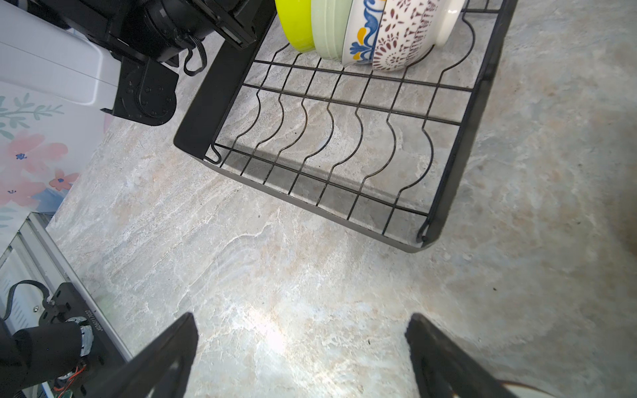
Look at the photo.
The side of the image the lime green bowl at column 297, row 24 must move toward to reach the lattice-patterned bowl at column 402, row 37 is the right.
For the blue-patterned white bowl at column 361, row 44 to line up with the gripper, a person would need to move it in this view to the left.
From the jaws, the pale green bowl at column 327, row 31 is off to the right as seen in the photo.
